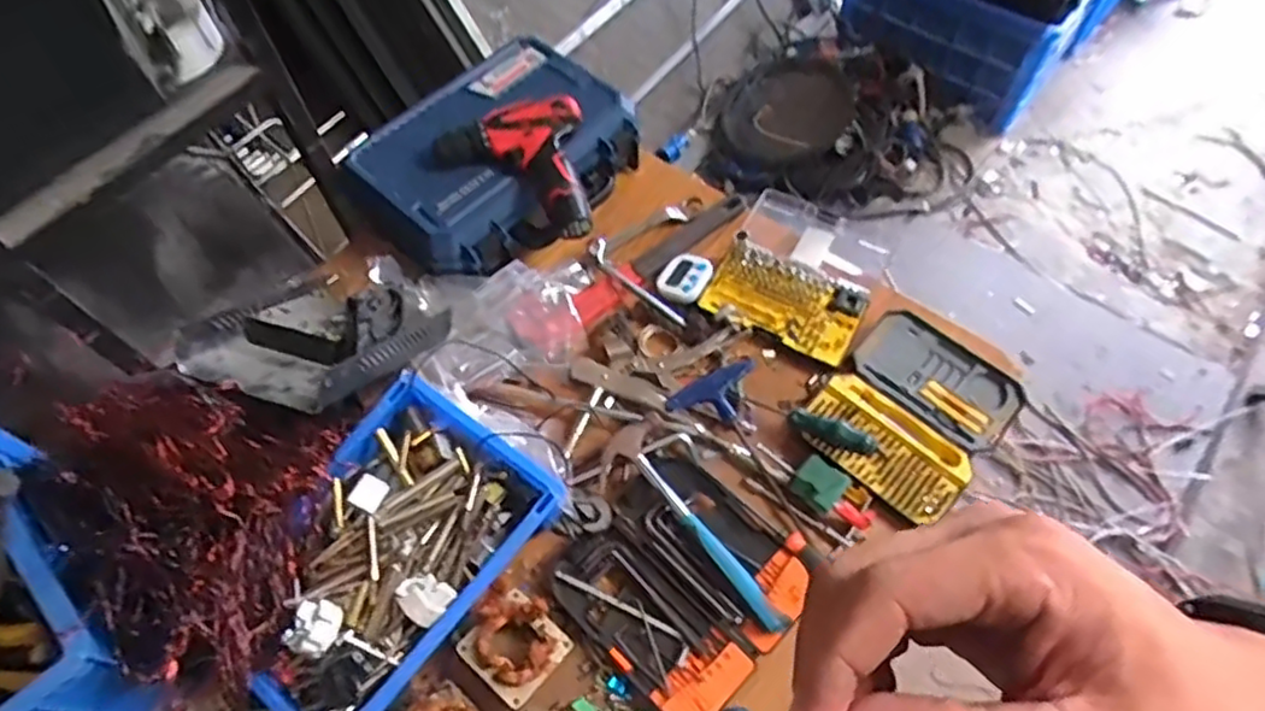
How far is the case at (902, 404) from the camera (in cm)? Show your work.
Edge pixels: (821, 380), (969, 484)
Physical size ≈ 20.6 cm
Size in pixels = √((969 − 821)² + (484 − 380)²) = 181 px
Focal length ≈ 740 px
Distance from the camera = focal length × physical size ÷ size in pixels = 740 × 20.6 ÷ 181 = 84.2 cm
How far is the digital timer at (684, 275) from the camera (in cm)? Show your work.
Edge pixels: (698, 255), (669, 300)
Physical size ≈ 6.8 cm
Size in pixels = √((698 − 669)² + (300 − 255)²) = 54 px
Distance from the camera = focal length × physical size ÷ size in pixels = 740 × 6.8 ÷ 54 = 93.2 cm
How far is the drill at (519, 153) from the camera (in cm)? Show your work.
Edge pixels: (436, 140), (590, 230)
Physical size ≈ 22.1 cm
Size in pixels = √((590 − 436)² + (230 − 140)²) = 178 px
Distance from the camera = focal length × physical size ÷ size in pixels = 740 × 22.1 ÷ 178 = 91.9 cm
